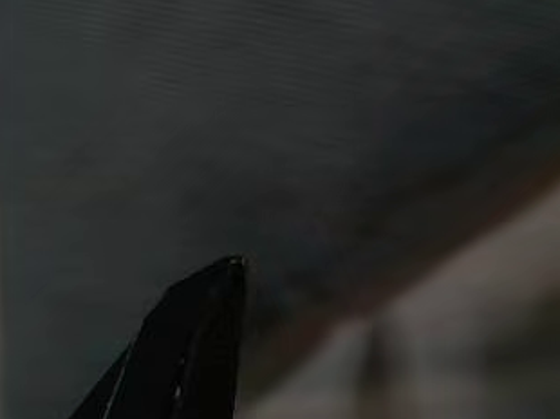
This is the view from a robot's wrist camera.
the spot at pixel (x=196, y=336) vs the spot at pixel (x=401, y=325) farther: The spot at pixel (x=401, y=325)
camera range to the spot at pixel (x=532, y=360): 0.174 m
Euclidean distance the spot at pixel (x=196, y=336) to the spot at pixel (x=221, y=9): 0.066 m
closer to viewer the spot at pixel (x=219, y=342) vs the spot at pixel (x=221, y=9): The spot at pixel (x=219, y=342)
